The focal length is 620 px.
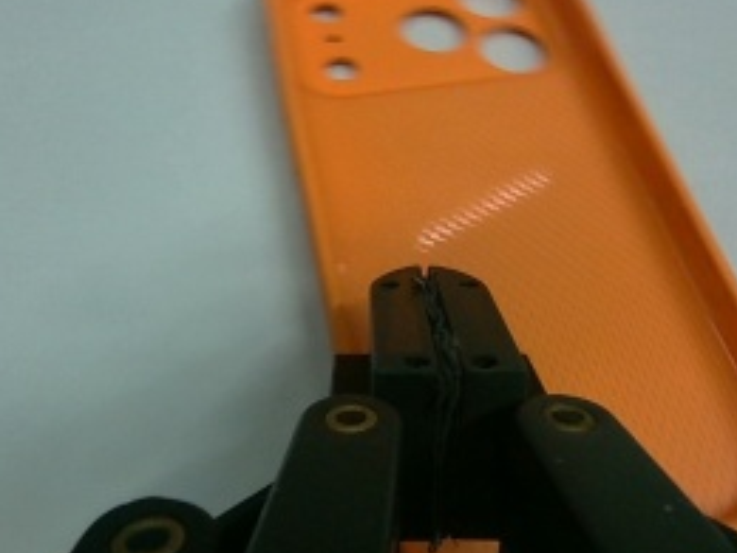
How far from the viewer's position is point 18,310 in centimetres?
11.5

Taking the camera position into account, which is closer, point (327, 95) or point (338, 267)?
point (338, 267)

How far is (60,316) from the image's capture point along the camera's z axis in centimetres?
11.4

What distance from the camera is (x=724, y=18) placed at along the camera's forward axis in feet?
0.550

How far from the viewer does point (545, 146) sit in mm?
141

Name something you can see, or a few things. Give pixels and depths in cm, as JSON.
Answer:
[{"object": "case", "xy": [531, 199], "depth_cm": 13.3}]

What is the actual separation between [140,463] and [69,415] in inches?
0.62

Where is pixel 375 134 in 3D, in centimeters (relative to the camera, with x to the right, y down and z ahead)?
(0.2, -3.2, 14.0)

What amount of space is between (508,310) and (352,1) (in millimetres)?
97

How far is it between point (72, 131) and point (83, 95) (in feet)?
0.037

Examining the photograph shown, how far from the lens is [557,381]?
0.103m

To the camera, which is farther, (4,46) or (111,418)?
(4,46)

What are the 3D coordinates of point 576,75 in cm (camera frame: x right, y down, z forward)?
(5.1, -4.9, 15.3)

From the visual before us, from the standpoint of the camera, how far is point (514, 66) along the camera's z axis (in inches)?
6.07

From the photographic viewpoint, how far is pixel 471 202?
13.2 centimetres

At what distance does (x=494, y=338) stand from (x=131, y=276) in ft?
0.246

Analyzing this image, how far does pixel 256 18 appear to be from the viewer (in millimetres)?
159

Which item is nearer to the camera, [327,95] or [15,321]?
[15,321]
